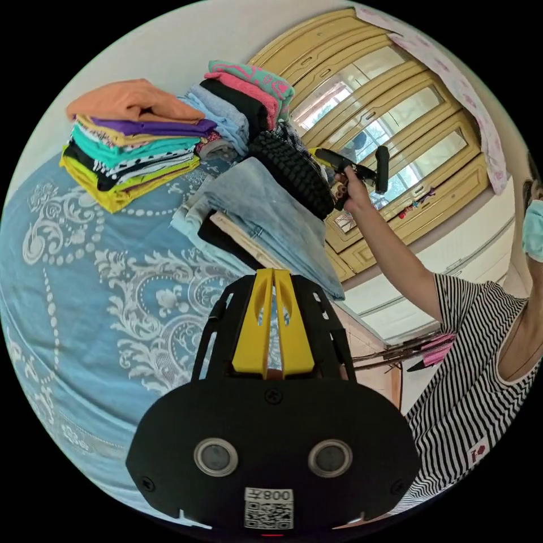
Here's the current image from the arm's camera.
the spot at <191, 226>/the spot at <354, 261> closer to camera: The spot at <191, 226>
farthest of the spot at <145, 280> and the spot at <169, 166>: The spot at <169, 166>
further back: the spot at <182, 149> or the spot at <284, 174>: The spot at <284, 174>
the spot at <338, 220> range from camera: 129cm
distance the spot at <191, 226> to the spot at <169, 166>: 28cm
d(the spot at <145, 280>, the spot at <182, 149>): 43cm
